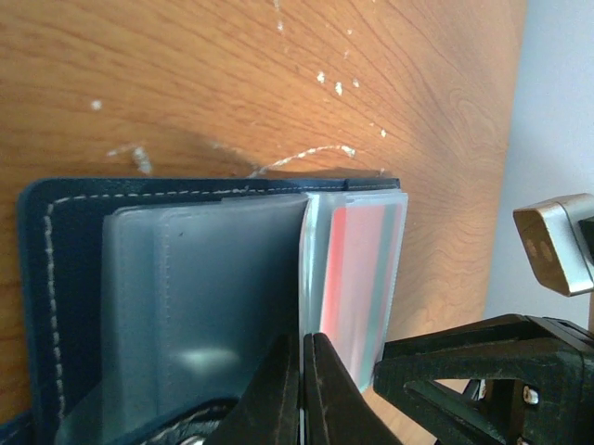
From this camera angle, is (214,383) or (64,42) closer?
(64,42)

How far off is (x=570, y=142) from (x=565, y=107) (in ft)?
0.168

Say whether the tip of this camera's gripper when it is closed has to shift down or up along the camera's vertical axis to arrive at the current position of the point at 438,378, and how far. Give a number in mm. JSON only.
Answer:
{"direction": "down", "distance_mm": 35}

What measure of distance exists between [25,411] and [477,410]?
184mm

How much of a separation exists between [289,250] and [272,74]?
0.169ft

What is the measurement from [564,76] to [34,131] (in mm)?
652

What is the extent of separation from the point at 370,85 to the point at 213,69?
8.8 cm

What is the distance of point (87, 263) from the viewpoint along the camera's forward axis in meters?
0.066

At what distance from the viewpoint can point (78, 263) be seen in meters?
0.065

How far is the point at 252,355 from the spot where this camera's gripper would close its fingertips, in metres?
0.014

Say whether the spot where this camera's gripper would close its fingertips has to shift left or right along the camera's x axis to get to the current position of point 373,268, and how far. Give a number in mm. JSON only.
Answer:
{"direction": "right", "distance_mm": 32}

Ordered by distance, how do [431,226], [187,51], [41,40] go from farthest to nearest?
[431,226] > [187,51] > [41,40]

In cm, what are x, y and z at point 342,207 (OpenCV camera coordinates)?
(1.7, -0.6, 12.4)

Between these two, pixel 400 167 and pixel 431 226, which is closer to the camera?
pixel 400 167

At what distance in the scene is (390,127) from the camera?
0.177m

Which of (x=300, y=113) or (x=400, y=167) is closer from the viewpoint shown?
(x=300, y=113)

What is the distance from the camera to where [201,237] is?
3.23 inches

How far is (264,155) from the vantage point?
0.107 m

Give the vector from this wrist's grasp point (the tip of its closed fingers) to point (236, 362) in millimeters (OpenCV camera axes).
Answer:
(-17, 2, 0)

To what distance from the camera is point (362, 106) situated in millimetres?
151

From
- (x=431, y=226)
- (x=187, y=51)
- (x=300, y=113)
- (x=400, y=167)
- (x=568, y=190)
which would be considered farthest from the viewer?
(x=568, y=190)

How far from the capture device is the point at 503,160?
0.494 metres

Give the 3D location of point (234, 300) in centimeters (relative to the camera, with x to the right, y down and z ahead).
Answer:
(-1.5, 2.0, 9.2)

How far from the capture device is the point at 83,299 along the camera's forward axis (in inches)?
2.62

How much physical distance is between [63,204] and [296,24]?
86 millimetres

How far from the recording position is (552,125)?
51.9cm

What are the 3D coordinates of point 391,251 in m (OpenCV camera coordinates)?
(0.043, 0.012, 0.161)
